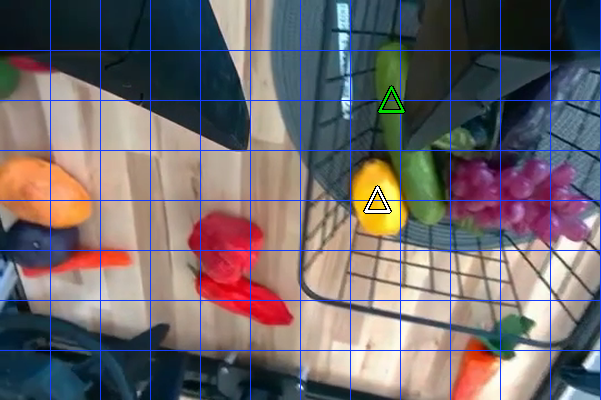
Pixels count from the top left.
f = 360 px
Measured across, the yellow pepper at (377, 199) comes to 4.7 cm.
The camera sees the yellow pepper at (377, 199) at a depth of 32.3 cm.
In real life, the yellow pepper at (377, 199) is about 7.4 cm long.
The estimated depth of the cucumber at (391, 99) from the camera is 29.3 cm.
